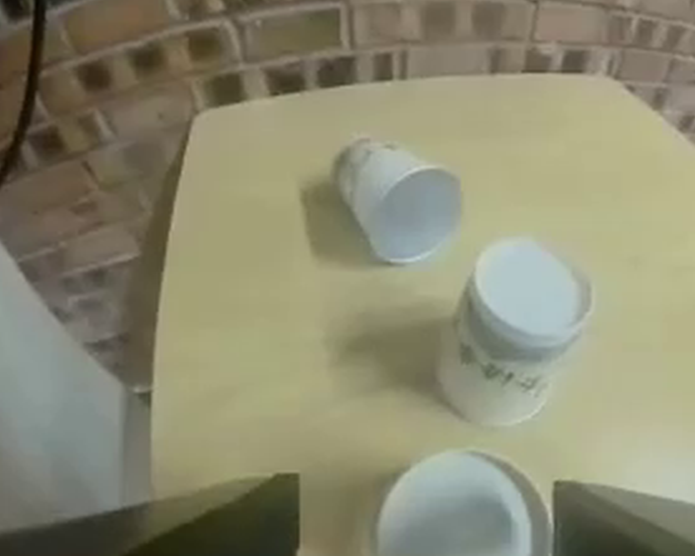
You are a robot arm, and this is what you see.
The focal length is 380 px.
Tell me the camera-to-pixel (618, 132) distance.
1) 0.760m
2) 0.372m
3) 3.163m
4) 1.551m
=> 2) 0.372m
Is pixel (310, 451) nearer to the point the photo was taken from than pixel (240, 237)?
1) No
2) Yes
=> 2) Yes
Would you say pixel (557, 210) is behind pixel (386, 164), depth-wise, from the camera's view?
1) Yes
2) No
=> 1) Yes
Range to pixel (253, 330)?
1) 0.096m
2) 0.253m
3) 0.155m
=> 2) 0.253m
